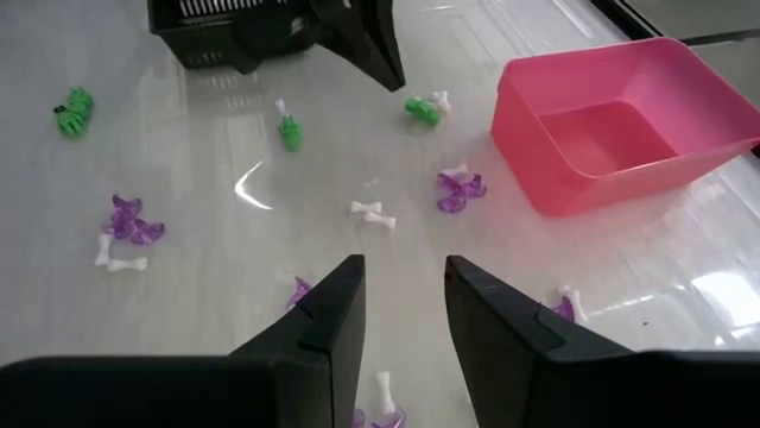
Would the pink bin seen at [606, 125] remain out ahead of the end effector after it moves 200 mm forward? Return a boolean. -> true
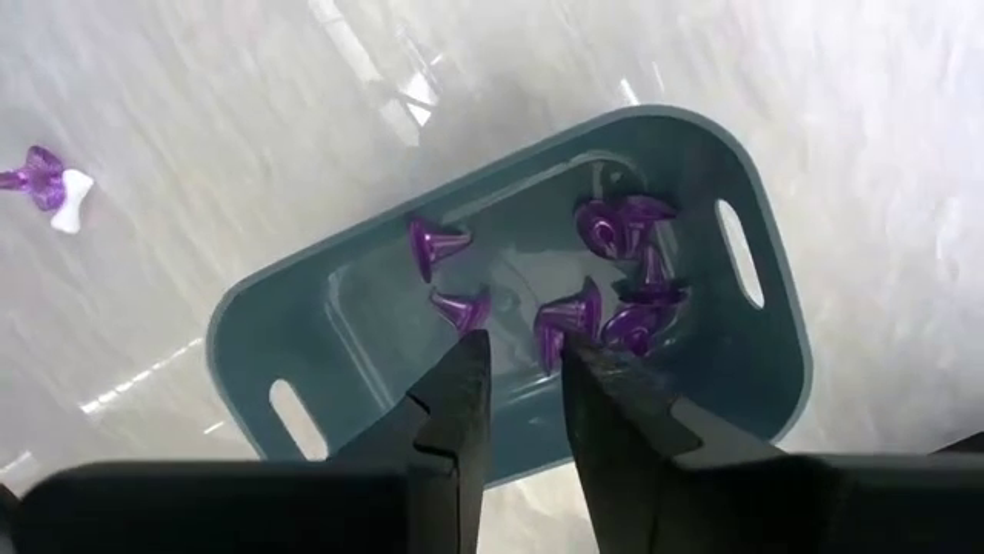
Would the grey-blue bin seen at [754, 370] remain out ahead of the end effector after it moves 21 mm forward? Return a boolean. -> true
